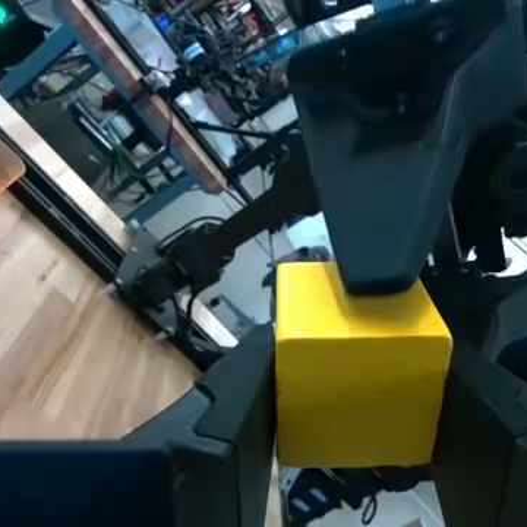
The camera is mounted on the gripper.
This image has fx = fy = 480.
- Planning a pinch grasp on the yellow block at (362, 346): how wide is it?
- 3 cm
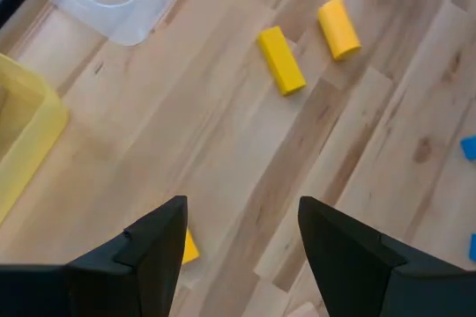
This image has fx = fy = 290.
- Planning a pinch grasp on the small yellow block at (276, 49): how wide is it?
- 3 cm
